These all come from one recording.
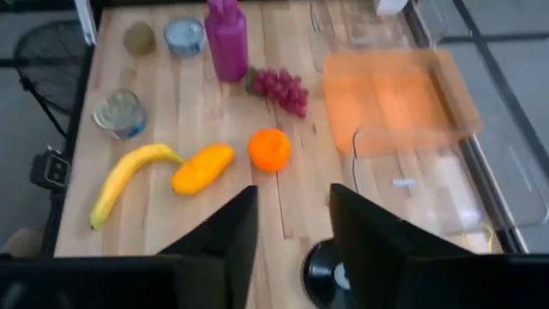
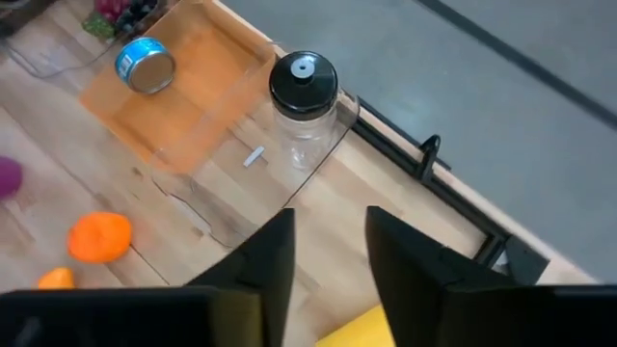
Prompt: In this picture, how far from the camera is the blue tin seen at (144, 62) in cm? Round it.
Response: 46 centimetres

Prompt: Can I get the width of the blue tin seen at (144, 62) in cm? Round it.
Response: 8 centimetres

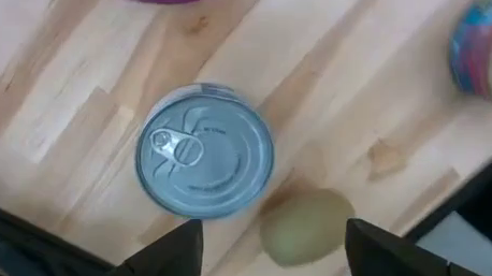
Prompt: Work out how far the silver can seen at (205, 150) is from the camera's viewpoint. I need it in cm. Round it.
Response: 21 centimetres

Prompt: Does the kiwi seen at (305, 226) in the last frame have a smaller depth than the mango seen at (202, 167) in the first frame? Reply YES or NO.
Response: YES

